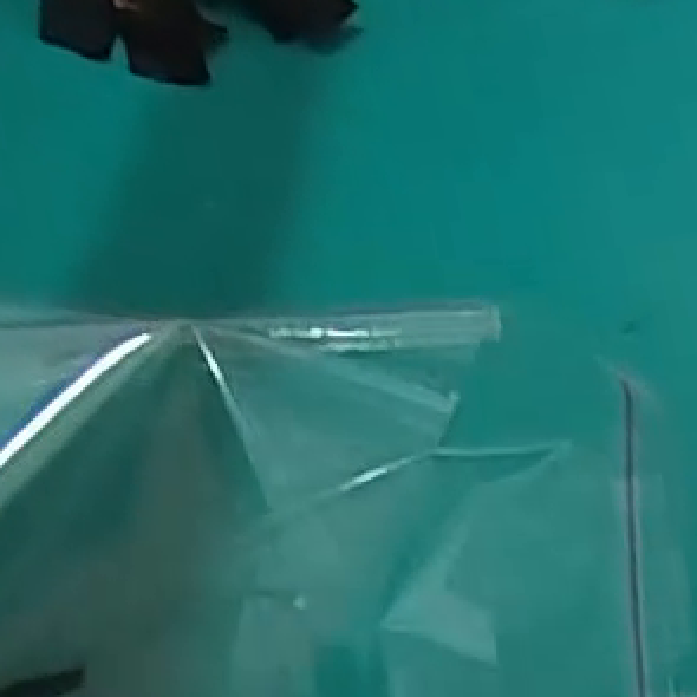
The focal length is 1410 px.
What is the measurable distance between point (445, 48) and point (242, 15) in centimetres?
9.0

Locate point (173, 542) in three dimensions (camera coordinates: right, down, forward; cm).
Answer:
(-4.1, 4.6, 34.3)

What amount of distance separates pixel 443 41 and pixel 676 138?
0.411 feet

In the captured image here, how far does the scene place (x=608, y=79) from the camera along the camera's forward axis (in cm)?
63.5

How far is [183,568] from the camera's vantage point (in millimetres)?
343

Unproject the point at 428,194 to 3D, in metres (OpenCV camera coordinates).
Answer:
(0.036, -0.068, 0.624)

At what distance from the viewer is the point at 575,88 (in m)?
0.63

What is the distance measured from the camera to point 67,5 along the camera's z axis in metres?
0.58

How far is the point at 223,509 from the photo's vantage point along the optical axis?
340mm

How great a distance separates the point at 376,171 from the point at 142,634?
0.31 meters

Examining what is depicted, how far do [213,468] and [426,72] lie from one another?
1.019 ft

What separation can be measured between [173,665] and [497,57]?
361 mm

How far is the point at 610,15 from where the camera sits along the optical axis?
2.092 feet

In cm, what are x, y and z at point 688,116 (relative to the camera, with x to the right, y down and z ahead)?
(15.9, -10.9, 65.0)

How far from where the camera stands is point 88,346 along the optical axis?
30.9cm

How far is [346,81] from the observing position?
591 millimetres

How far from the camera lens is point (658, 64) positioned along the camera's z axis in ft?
2.09
